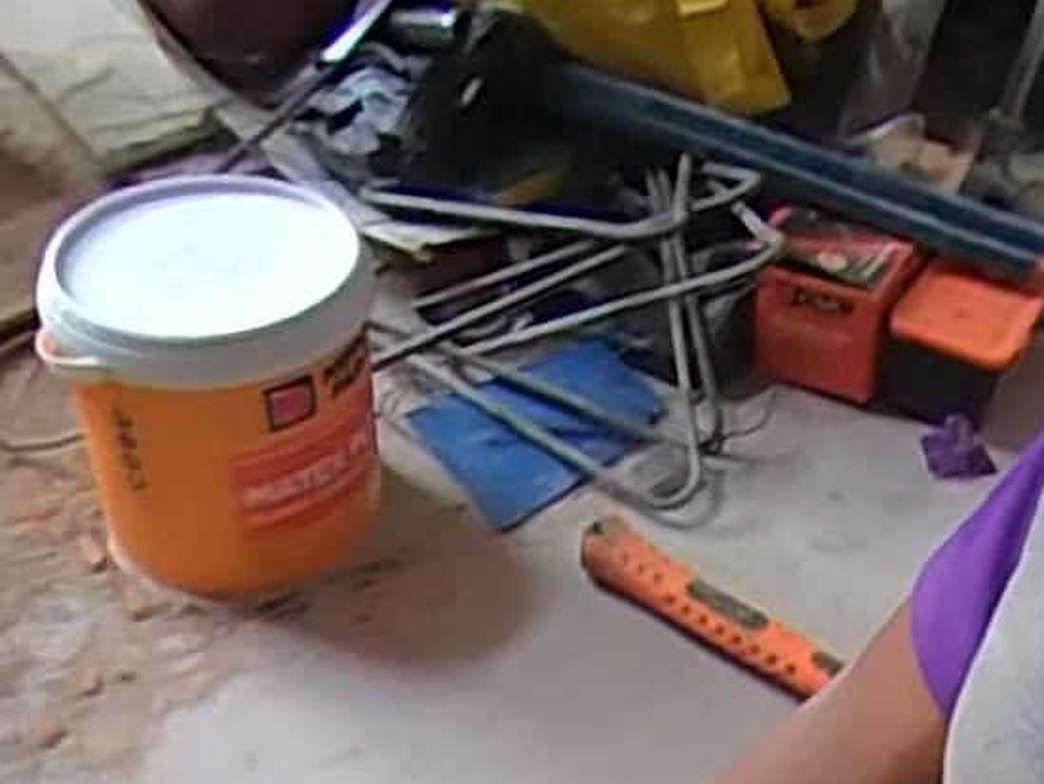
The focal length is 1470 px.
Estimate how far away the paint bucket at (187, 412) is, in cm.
77.6
